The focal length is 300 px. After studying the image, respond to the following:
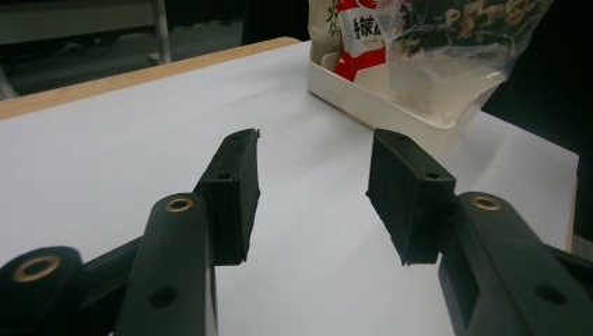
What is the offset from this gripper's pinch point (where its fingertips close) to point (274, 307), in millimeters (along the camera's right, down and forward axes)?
(-20, 103, 107)

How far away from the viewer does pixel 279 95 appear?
1.455ft

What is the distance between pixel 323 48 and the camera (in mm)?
426

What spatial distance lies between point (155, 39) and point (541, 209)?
7.771ft

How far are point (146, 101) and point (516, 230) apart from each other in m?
0.405

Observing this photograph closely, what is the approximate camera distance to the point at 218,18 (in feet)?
7.855

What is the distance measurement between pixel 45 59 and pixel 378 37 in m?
2.018

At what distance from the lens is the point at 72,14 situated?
1.401 meters

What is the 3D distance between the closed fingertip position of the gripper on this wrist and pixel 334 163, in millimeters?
242

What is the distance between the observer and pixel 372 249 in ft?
0.871

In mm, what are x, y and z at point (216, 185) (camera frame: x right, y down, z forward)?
(-21, 4, 77)

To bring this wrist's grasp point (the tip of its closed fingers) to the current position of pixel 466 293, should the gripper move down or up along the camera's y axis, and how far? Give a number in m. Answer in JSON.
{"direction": "down", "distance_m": 0.033}

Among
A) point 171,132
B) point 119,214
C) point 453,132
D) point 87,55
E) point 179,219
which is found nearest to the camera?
point 179,219

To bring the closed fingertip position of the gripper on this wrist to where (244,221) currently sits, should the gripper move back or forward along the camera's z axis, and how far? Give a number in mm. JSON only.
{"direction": "back", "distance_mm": 24}

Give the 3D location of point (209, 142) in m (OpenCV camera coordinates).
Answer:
(-0.098, -0.029, 0.339)

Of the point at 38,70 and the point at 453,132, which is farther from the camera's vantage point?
the point at 38,70

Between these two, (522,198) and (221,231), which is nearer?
(221,231)

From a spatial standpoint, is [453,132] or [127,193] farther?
[453,132]

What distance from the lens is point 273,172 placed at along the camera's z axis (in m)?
0.318

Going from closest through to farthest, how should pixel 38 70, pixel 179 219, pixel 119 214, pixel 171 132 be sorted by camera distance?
pixel 179 219 < pixel 119 214 < pixel 171 132 < pixel 38 70

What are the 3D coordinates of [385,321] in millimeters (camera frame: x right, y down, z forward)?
(64, 111, 220)

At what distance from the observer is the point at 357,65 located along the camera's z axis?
1.320 feet

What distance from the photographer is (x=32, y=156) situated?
0.281 meters

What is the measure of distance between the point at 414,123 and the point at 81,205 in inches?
13.55

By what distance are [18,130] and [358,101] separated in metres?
0.376

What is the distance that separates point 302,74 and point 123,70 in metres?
1.633

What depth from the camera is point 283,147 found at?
0.353m
